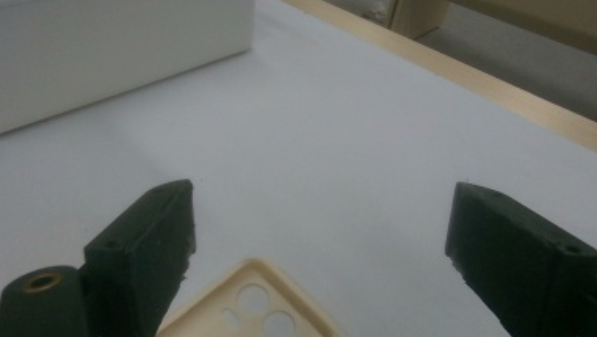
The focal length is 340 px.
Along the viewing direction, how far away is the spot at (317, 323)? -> 0.179 meters
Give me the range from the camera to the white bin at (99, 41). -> 0.260 meters
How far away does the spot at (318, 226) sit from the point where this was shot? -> 0.225 meters
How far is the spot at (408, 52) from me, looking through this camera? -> 0.454 meters
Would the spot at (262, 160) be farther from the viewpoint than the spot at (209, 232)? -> yes
